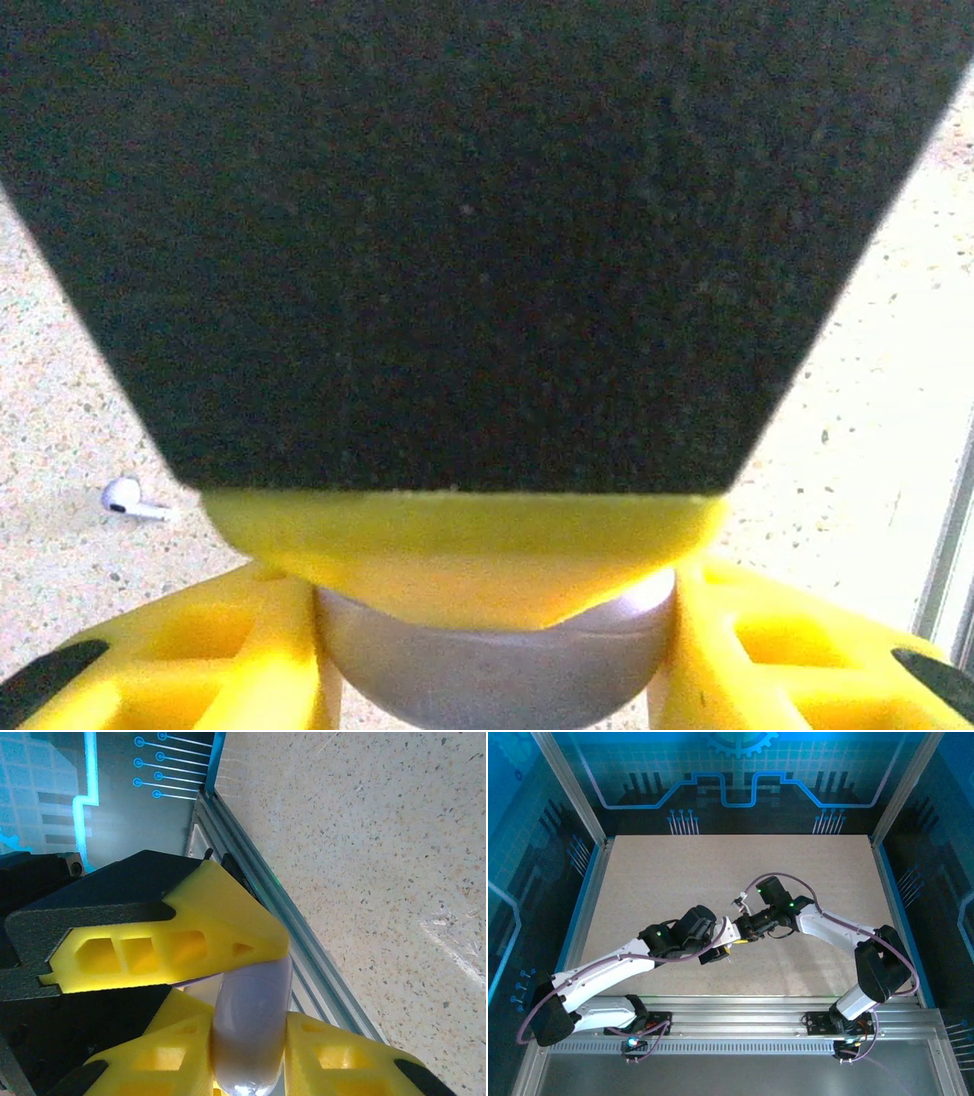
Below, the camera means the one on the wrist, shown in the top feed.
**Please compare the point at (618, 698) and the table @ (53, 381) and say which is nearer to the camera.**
the point at (618, 698)

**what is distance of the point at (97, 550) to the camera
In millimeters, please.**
280 millimeters

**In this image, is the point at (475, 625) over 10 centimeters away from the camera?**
no

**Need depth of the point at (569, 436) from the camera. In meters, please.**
0.039 meters

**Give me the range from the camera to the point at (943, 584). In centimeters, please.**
21.1 centimeters

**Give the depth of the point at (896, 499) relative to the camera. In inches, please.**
8.6 inches

